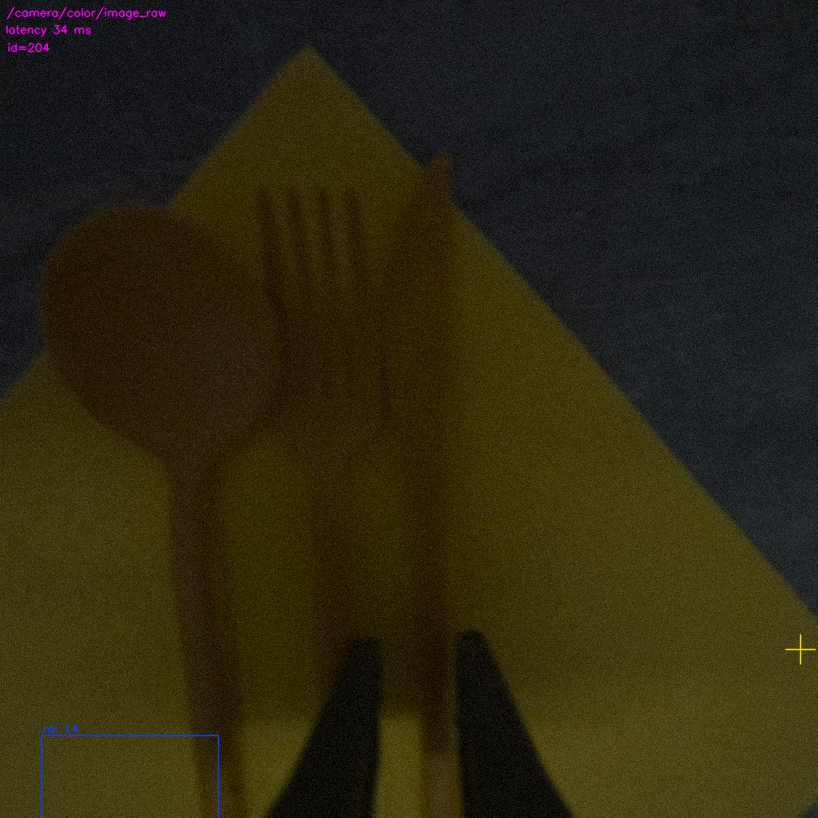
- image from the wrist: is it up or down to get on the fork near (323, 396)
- up
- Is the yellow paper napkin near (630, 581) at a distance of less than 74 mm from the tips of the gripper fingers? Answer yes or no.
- yes
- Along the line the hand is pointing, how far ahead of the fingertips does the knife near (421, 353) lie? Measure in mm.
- 28 mm
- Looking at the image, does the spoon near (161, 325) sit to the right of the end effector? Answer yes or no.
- no
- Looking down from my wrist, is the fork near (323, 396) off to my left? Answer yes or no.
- yes
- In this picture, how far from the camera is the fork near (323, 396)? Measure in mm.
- 95 mm
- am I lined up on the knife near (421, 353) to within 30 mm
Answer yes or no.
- no
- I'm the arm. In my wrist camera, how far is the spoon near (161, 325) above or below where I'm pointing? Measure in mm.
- 62 mm up
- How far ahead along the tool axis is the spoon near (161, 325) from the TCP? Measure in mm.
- 19 mm
